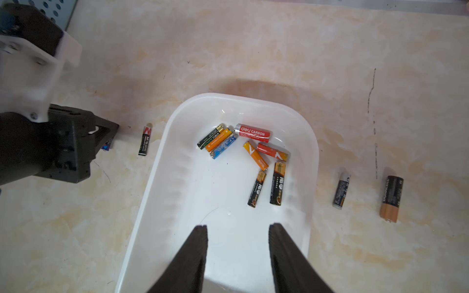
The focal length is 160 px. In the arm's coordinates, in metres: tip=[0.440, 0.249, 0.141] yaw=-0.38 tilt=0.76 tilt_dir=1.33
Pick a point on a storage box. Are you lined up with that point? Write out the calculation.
Storage box: at (202, 198)
Where the gripper would land if lowered straight down: (248, 215)
Offset right in the picture ~ -0.063 m
Offset up in the picture ~ 0.019 m
Picture right, in the arm's axes = (cos(yaw), sin(yaw)) = (cos(-0.38), sin(-0.38)) = (0.929, -0.371)
Picture up, in the arm's axes = (-sin(yaw), cos(yaw)) = (0.371, 0.929)
Move = offset right * picture right + offset up * picture up = -0.063 * (0.929, -0.371) + 0.019 * (0.371, 0.929) = (-0.051, 0.041) m
Target = tip + move = (0.440, 0.249) + (-0.051, 0.041) = (0.389, 0.290) m
Distance to move = sqrt((-0.051)**2 + 0.041**2) = 0.065 m
Lined up (within 0.02 m)? 0.065 >= 0.02, so no
